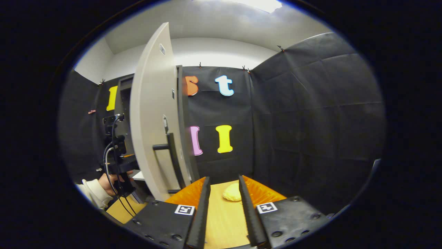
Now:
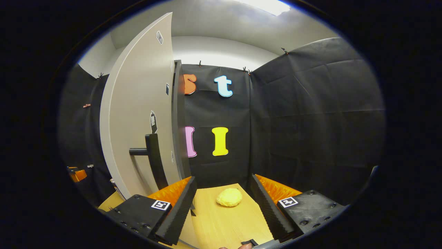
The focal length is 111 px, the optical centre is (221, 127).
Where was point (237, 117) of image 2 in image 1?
[239, 114]
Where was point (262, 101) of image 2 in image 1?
[262, 98]
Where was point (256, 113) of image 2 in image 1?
[257, 111]
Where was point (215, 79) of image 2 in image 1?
[216, 79]
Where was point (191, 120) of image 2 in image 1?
[196, 120]
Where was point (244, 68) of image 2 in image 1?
[243, 67]
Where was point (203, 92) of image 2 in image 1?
[205, 92]
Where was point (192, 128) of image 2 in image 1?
[197, 128]
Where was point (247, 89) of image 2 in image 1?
[247, 87]
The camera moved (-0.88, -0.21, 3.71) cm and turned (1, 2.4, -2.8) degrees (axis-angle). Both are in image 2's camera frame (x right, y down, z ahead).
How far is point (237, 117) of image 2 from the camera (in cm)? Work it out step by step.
Match in image 1: (239, 114)
Lens distortion: small
Without the rotation = (239, 114) rotated by (-1, -2.4, 2.8) degrees = (235, 117)
Parallax in x = 235 - 237 = -2 px, too small to triangulate
Depth by eye ~ 98.7 cm
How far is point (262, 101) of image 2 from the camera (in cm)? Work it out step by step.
Match in image 1: (262, 98)
Lens distortion: too large to triangulate
Depth by eye ~ 85.2 cm
